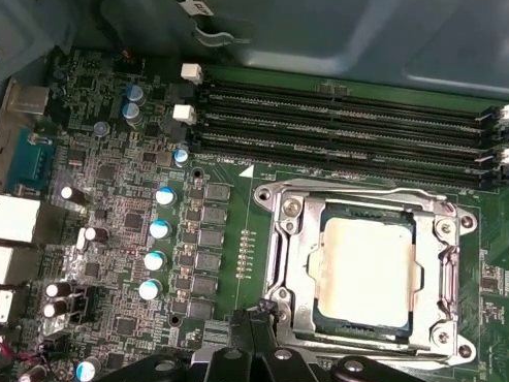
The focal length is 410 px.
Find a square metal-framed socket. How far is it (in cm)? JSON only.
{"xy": [364, 271], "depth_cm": 17.7}
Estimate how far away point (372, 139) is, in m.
0.196
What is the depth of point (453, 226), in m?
0.184
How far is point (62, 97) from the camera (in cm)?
20.4
